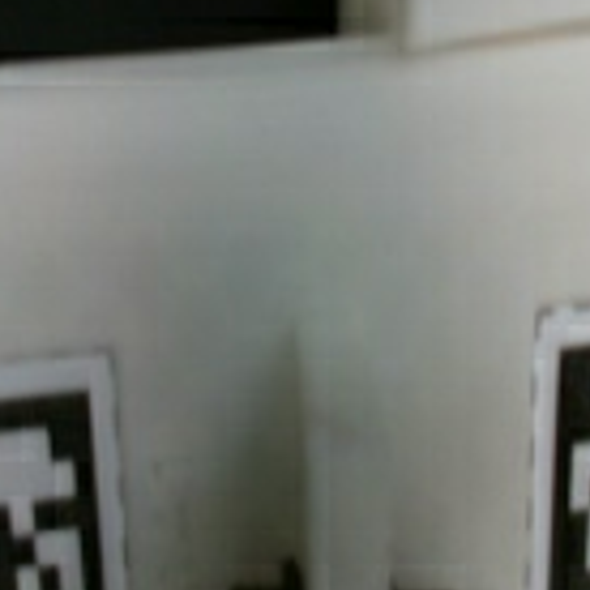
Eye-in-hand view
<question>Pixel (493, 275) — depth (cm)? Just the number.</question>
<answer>10.5</answer>
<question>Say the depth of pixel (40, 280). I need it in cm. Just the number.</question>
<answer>10.3</answer>
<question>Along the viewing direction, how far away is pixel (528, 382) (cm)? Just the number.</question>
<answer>10.8</answer>
